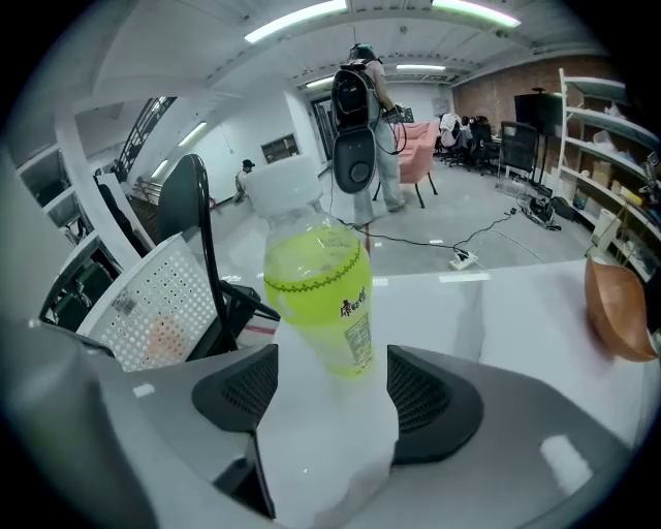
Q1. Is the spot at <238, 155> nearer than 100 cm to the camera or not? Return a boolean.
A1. False

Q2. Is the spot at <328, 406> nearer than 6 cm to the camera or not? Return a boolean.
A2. False

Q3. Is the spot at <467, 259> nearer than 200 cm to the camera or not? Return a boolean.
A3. True

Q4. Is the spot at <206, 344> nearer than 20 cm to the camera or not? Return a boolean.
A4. False

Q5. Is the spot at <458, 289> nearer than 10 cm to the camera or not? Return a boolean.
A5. False

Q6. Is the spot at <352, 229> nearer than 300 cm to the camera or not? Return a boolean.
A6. True

